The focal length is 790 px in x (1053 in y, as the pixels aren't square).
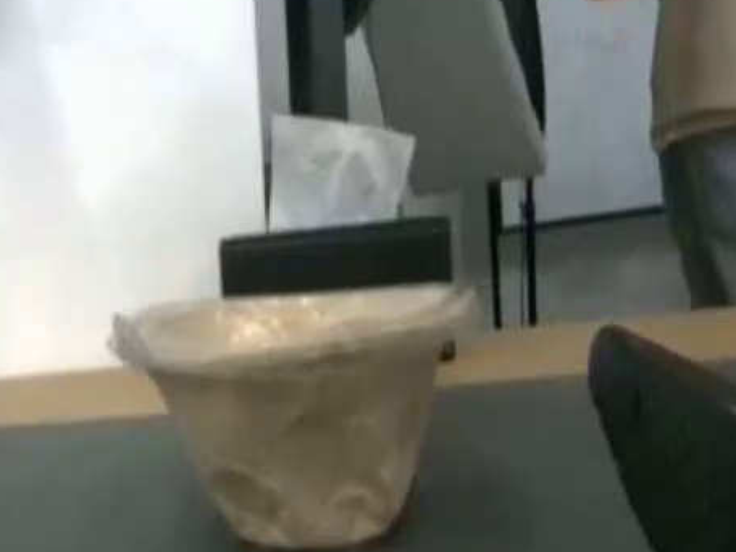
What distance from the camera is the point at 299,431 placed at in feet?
0.846

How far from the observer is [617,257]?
299.1 cm

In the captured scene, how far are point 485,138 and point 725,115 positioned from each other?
0.854 metres

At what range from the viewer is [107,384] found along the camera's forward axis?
70.7 centimetres

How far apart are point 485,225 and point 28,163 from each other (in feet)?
7.805

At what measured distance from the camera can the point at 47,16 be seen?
0.818 m

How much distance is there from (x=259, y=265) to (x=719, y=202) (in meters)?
0.874

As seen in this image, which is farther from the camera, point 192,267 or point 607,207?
point 607,207

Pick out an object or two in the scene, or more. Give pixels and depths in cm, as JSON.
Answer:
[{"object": "bowl", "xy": [299, 414], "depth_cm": 25.2}]

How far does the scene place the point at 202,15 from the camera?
2.753ft

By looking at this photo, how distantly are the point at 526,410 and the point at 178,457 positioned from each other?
208 millimetres

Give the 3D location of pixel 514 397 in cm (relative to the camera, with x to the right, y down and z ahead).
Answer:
(8.9, 5.8, 51.5)

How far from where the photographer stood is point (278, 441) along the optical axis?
259 millimetres

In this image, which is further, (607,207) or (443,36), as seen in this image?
(607,207)

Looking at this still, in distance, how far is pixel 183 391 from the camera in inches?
10.12

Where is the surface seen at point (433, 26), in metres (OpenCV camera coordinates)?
(0.152, -0.475, 2.086)

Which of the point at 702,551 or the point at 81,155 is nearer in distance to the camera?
the point at 702,551

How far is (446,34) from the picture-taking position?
6.726 ft
